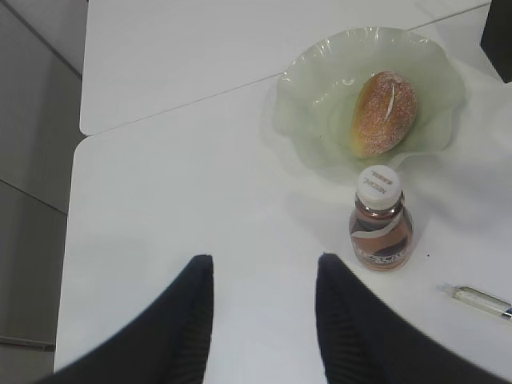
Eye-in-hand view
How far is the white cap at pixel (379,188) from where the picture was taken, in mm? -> 290
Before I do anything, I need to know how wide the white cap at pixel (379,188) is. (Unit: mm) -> 31
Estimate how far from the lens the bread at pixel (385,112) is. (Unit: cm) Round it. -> 44
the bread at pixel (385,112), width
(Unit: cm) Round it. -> 6
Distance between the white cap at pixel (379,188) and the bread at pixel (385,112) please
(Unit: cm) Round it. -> 18
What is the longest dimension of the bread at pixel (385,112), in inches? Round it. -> 4
